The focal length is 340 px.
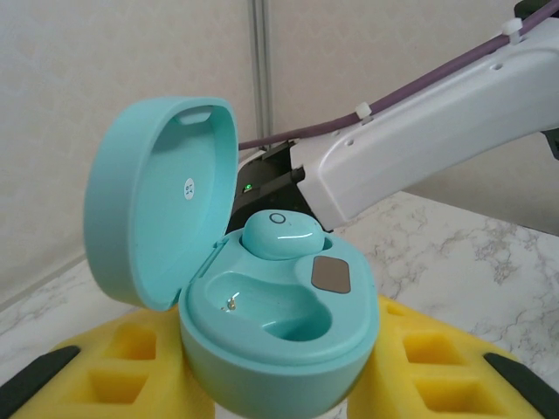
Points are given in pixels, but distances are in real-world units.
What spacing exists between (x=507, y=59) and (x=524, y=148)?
55.9 cm

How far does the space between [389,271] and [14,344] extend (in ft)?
1.825

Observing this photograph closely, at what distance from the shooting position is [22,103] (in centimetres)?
47.2

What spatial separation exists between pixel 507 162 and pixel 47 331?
843mm

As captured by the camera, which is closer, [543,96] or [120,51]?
[543,96]

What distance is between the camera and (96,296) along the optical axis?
0.528m

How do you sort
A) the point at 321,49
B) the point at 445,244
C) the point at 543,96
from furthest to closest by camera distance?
the point at 321,49 > the point at 445,244 > the point at 543,96

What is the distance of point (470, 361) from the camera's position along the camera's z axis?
0.063 meters

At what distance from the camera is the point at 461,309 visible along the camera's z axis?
490 millimetres

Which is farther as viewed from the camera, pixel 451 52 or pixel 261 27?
pixel 261 27

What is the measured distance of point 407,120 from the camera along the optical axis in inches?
8.33

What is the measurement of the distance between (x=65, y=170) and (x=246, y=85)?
0.482 m

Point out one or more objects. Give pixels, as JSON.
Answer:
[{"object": "open cyan charging case", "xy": [272, 327]}]

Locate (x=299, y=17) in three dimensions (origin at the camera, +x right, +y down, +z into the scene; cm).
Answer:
(5.0, -43.0, 76.5)

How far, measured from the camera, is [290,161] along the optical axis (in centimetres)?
26.8

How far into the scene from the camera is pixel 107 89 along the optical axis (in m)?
0.568

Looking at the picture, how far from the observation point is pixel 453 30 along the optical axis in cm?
61.7

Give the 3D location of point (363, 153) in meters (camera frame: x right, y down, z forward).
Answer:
(0.056, -0.036, 0.221)
